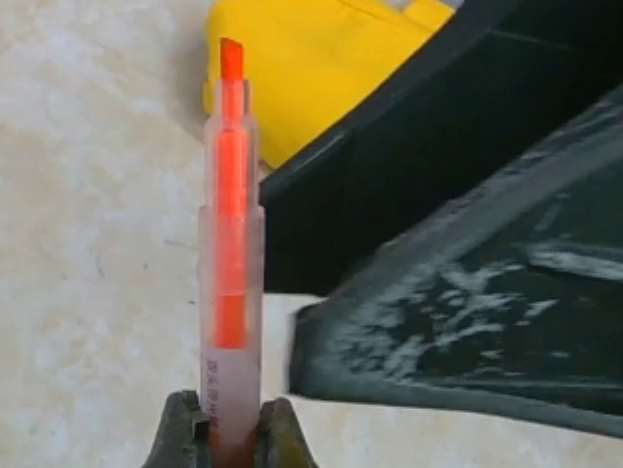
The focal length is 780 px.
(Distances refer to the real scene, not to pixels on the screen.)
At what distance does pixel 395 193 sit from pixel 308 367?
0.052 metres

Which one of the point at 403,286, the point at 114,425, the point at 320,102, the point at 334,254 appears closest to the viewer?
the point at 403,286

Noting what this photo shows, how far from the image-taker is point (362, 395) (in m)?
0.105

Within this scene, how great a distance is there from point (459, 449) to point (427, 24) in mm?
344

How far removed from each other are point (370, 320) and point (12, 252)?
0.370 meters

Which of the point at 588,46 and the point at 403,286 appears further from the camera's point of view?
the point at 588,46

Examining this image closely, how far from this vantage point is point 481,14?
5.93 inches

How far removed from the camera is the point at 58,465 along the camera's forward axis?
1.226 ft

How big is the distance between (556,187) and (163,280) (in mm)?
373

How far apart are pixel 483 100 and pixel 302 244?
42mm

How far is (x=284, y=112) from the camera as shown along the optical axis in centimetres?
51.1

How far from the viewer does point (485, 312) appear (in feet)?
0.356

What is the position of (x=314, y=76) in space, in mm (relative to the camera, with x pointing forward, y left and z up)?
(537, -1, 105)

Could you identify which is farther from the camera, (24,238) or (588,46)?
(24,238)

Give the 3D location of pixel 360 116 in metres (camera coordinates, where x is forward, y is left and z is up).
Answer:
(0.143, -0.008, 0.021)

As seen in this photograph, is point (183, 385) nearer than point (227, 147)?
No

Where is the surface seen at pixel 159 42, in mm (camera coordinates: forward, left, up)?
(562, 109, 136)

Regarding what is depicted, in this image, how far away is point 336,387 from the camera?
103 mm

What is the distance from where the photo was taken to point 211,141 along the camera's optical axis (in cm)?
11.3

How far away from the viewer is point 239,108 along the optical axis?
0.114 m

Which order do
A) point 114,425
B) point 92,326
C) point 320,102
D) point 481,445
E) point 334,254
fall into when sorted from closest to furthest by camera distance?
point 334,254, point 114,425, point 92,326, point 481,445, point 320,102

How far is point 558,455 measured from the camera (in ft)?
1.672

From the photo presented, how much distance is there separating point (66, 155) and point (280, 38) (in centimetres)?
17.0
